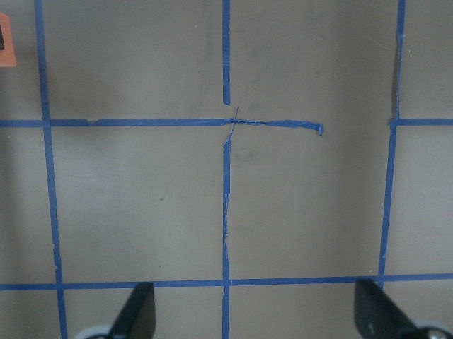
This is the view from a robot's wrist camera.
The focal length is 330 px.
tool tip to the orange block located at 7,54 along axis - 23 centimetres.
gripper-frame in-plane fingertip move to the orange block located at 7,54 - Left by 27 centimetres, up by 17 centimetres.
